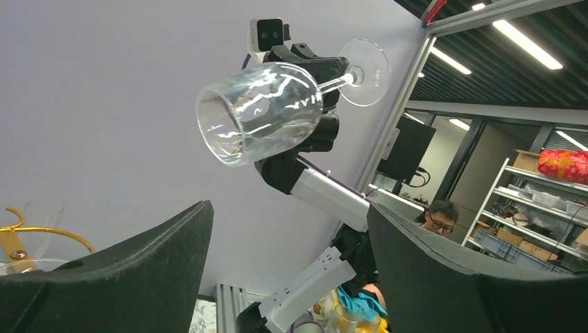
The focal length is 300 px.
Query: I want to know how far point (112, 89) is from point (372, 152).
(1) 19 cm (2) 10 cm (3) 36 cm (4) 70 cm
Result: 4
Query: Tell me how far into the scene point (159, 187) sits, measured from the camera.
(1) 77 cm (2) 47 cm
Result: 1
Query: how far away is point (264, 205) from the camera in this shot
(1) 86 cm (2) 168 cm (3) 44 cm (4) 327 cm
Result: 1
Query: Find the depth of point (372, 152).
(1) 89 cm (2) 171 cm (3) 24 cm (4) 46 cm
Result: 1
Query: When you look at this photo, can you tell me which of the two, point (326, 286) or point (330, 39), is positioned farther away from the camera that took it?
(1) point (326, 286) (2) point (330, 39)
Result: 2
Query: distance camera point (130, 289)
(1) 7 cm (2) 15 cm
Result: 1
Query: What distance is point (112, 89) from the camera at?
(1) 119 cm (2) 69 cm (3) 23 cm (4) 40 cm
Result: 2
